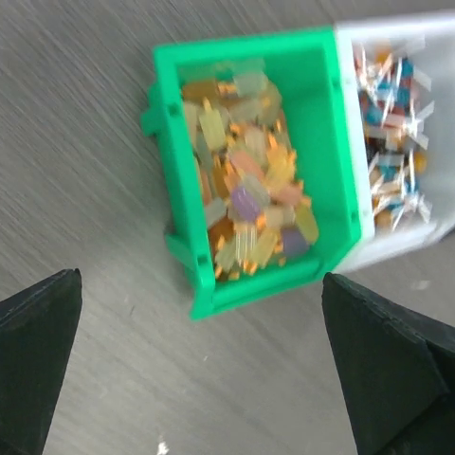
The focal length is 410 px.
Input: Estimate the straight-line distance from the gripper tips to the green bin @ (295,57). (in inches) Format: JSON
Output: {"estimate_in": 7.3}
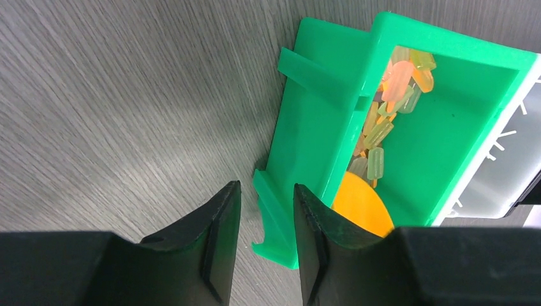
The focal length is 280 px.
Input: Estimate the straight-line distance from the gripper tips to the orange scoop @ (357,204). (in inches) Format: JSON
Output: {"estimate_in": 3.9}
